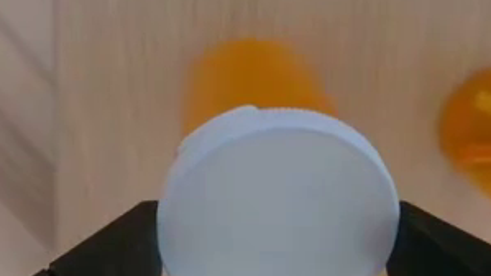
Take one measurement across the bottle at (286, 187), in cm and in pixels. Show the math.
Real size ≈ 4.0 cm
Opposite edges: (173, 163), (397, 212)
Size in pixels = √((397 − 173)² + (212 − 163)²) = 229 px
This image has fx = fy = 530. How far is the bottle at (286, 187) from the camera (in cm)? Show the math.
Distance = focal length × real size / size in pixels = 530 × 4.0 / 229 = 9.3 cm
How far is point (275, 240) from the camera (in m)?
0.09
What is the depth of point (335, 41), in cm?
16.1
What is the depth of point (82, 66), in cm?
15.9
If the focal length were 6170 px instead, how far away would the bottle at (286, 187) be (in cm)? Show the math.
Distance = focal length × real size / size in pixels = 6170 × 4.0 / 229 = 107.8 cm
